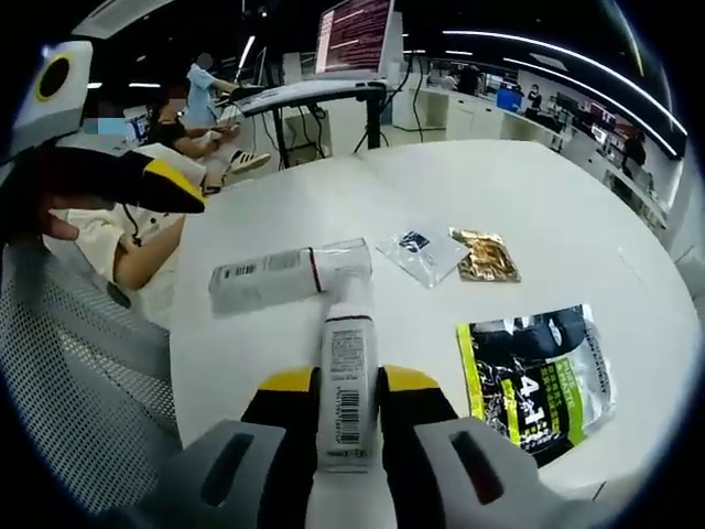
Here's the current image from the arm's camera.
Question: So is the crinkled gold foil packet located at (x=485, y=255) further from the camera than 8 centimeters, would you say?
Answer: yes

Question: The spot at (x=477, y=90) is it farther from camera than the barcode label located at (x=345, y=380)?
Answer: yes

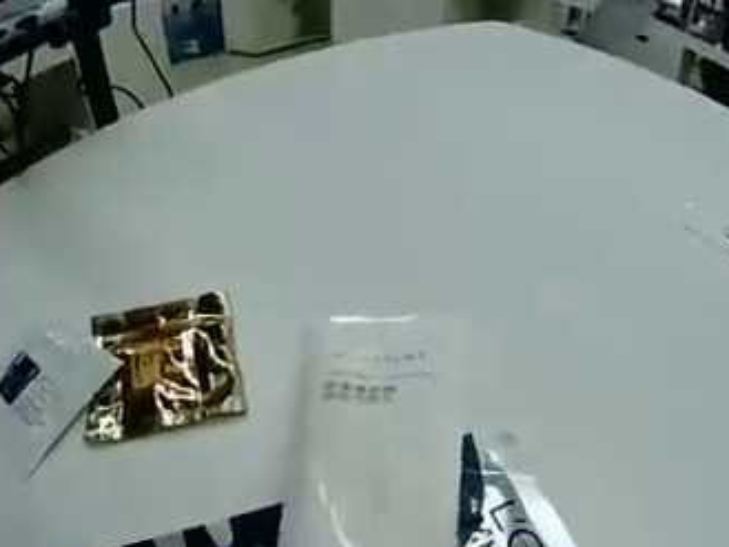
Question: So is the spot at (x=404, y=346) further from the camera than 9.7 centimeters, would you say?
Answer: yes

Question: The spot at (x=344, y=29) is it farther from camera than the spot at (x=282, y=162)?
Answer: yes

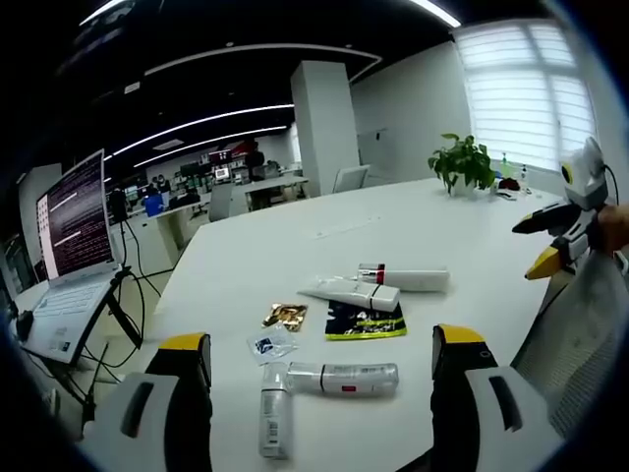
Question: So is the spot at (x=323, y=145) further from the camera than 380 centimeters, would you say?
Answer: no

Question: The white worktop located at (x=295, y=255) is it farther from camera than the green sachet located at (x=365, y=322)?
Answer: yes

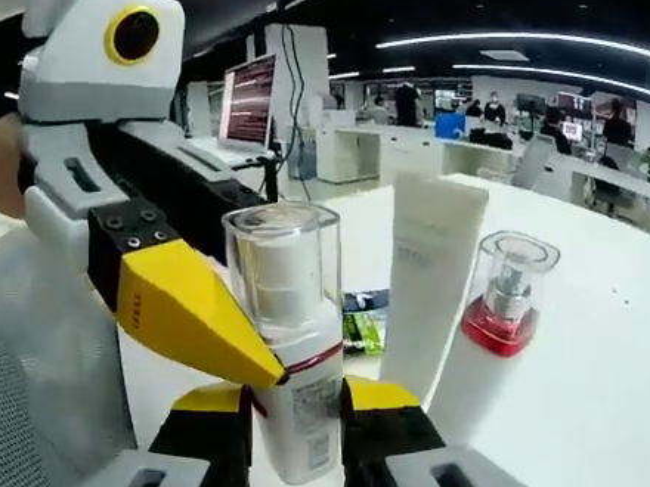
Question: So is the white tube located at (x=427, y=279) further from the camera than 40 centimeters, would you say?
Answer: no

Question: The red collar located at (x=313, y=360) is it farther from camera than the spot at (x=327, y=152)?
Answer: no

